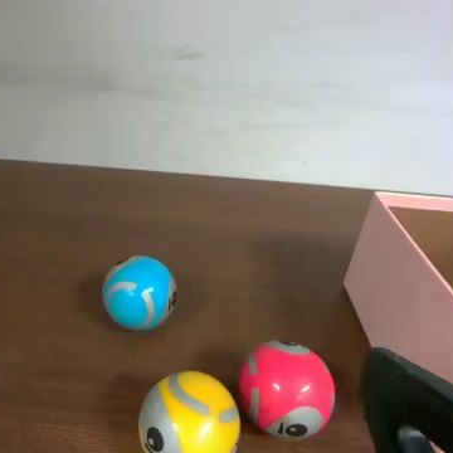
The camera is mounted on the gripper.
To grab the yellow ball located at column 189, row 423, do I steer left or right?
Right!
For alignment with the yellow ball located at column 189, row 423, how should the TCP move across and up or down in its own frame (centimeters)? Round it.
Right: 1 cm, down: 12 cm.
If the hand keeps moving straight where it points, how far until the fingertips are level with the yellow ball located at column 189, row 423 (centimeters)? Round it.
Approximately 8 cm.
